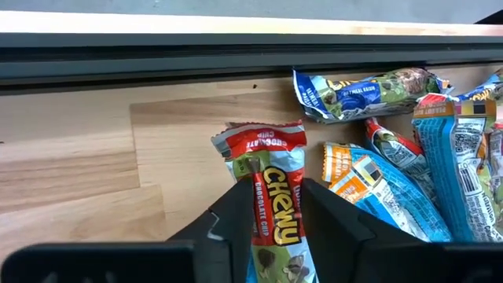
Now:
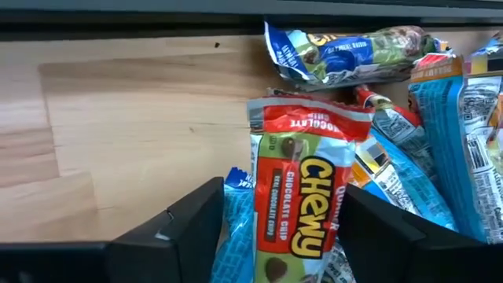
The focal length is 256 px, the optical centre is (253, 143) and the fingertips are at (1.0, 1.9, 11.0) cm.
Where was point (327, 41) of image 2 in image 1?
[342, 86]
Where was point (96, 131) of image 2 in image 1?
[165, 154]
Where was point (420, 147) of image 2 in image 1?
[422, 172]
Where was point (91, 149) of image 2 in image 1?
[162, 167]
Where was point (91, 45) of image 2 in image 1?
[164, 89]
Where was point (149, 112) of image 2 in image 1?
[203, 140]
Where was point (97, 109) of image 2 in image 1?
[167, 137]
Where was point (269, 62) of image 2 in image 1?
[296, 100]
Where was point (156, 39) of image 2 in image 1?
[209, 83]
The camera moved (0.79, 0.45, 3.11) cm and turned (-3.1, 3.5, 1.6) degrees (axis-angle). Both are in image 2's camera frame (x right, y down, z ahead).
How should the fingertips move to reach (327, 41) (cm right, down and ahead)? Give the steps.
Same point in image 1: (342, 86)
Lens distortion: small
With the camera's turn undone = (342, 86) rotated by (3.1, -3.5, -1.6) degrees = (324, 70)
Shift in y = 70 - 41 = 29 px
Pixels from centre = 70 - 143 = -73 px
Depth = (focal length × move down - pixels from centre × move ahead) / shift = (256 × 0.45 - (-73) × 3.11) / 29 = (115.2 - (-227.03)) / 29 = 342.23 / 29 = 11.8 cm
Right of the camera = (x - centre x) × depth / focal length = (327 - 253) × 11.8 / 256 = 3.4 cm
Down from the camera = (y - centre y) × depth / focal length = (41 - 143) × 11.8 / 256 = -4.7 cm
Offset = (right, down, depth) - fingertips = (3.4, -4.7, 11.8) - (1.0, 1.9, 11.0) = (2.4, -6.6, 0.8) cm
If I closed now, would that point be between the fingertips? no
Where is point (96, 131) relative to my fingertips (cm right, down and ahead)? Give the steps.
Same point in image 1: (165, 154)
Lens distortion: small
With the camera's turn undone = (165, 154) rotated by (3.1, -3.5, -1.6) degrees = (147, 143)
Shift in x = 147 - 96 = 51 px
Pixels from centre = 147 - 253 = -106 px
Depth = (focal length × move right - pixels from centre × move ahead) / shift = (256 × 0.79 - (-106) × 3.11) / 51 = (202.24 - (-329.66)) / 51 = 531.9 / 51 = 10.4 cm
Right of the camera = (x - centre x) × depth / focal length = (96 - 253) × 10.4 / 256 = -6.4 cm
Down from the camera = (y - centre y) × depth / focal length = (131 - 143) × 10.4 / 256 = -0.5 cm
Offset = (right, down, depth) - fingertips = (-6.4, -0.5, 10.4) - (1.0, 1.9, 11.0) = (-7.4, -2.4, -0.6) cm
If I closed now, would that point be between the fingertips? no
